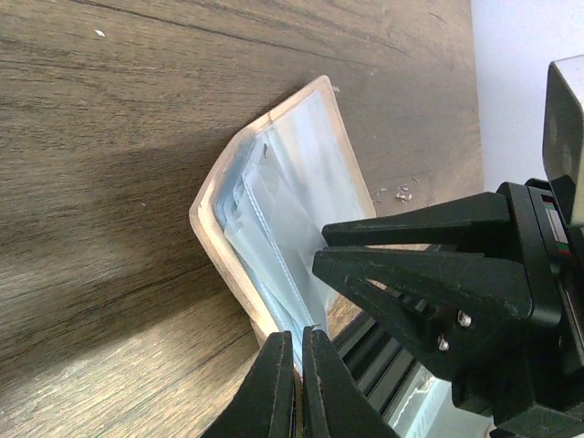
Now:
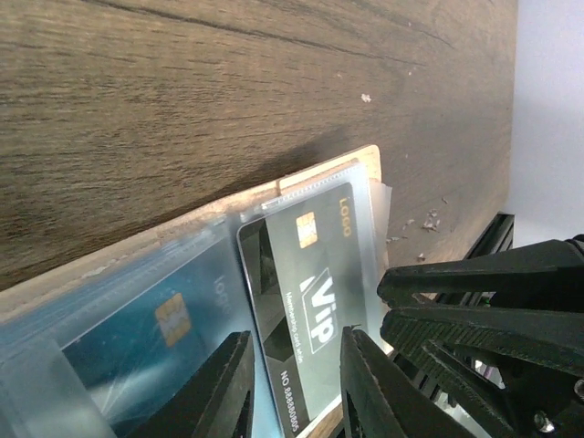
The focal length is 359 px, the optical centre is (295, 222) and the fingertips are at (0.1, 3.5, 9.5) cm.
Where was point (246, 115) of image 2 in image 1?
[251, 92]
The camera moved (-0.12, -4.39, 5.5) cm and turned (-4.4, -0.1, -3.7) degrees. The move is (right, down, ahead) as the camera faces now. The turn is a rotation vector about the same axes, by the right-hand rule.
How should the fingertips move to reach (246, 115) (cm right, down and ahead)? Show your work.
Same point in image 1: (251, 92)
Lens distortion: small
With the camera's turn undone = (251, 92) rotated by (4.4, 0.1, 3.7) degrees = (260, 57)
Disparity in y = 57 - 115 = -58 px
Pixels from centre = 57 - 222 = -165 px
Depth = (focal length * move down - pixels from centre * move ahead) / disparity = (359 * (-4.39) - (-165) * 5.5) / (-58) = (-1576.01 - (-907.5)) / (-58) = -668.51 / (-58) = 11.5 cm
Right of the camera = (x - centre x) * depth / focal length = (246 - 295) * 11.5 / 359 = -1.6 cm
Down from the camera = (y - centre y) * depth / focal length = (115 - 222) * 11.5 / 359 = -3.4 cm
Offset = (right, down, depth) - fingertips = (-1.6, -3.4, 11.5) - (0.1, 3.5, 9.5) = (-1.7, -6.9, 2.0) cm
Would closing now pinch that exact spot? no
